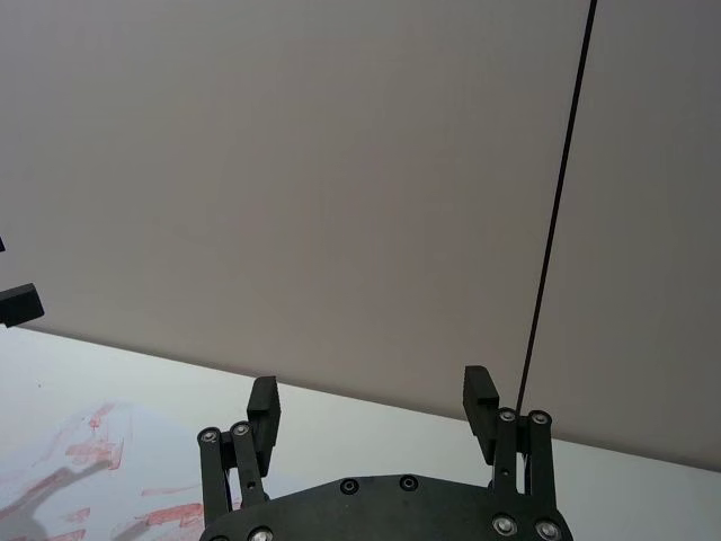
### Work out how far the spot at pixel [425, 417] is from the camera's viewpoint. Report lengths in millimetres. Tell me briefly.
From the lens, the spot at pixel [425, 417] is about 458 mm away.

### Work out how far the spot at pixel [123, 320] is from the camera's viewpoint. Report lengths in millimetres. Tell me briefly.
From the lens, the spot at pixel [123, 320] is about 561 mm away.

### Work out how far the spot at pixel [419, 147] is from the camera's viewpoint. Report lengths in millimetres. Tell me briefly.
From the lens, the spot at pixel [419, 147] is about 368 mm away.

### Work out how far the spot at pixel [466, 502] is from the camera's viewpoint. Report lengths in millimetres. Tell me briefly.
From the lens, the spot at pixel [466, 502] is about 97 mm away.

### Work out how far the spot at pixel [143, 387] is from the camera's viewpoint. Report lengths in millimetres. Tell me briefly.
From the lens, the spot at pixel [143, 387] is about 490 mm away.

